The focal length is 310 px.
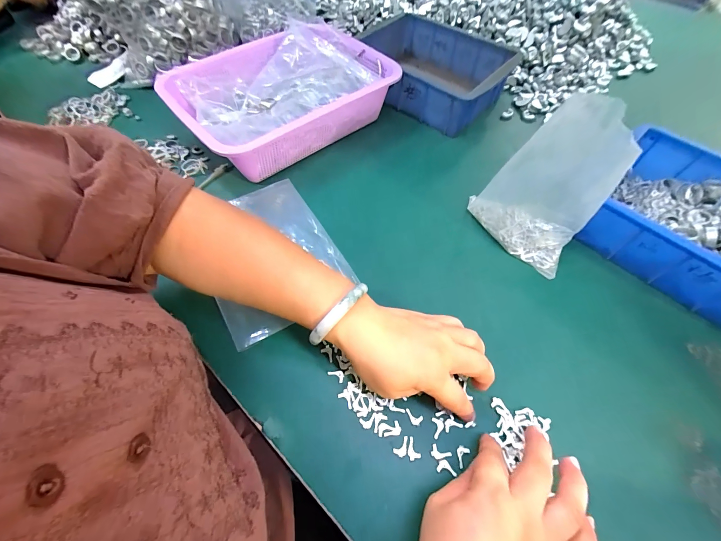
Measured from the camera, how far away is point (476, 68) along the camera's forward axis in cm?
53.9

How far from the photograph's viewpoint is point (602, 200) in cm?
28.9

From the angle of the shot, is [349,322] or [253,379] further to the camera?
[253,379]

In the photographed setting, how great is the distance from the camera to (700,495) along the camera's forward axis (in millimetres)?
249

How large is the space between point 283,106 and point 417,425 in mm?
451

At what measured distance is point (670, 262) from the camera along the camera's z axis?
0.323 meters

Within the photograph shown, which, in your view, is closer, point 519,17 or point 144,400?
point 144,400

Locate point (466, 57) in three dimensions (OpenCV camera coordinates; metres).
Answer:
(0.190, -0.384, 0.550)

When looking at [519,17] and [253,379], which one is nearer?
[253,379]

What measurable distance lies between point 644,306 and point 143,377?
47.0cm

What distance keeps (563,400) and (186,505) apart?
1.028 feet

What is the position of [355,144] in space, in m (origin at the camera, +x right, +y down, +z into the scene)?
(-0.007, -0.203, 0.493)

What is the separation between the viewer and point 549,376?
30.3 cm

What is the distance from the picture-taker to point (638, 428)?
278 mm

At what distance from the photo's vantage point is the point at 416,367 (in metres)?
0.239

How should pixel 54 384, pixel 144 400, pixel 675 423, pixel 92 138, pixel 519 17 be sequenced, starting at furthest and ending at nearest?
pixel 519 17 > pixel 675 423 > pixel 92 138 > pixel 144 400 > pixel 54 384

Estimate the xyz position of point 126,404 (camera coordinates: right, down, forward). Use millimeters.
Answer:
(-123, 71, 161)

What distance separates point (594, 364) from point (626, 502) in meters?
0.114

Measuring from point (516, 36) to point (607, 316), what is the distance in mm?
535

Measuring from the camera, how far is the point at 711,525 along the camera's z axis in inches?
9.38

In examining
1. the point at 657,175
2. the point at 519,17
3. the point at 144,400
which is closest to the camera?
the point at 144,400

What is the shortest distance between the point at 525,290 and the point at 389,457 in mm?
233

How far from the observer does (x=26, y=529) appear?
0.116 metres
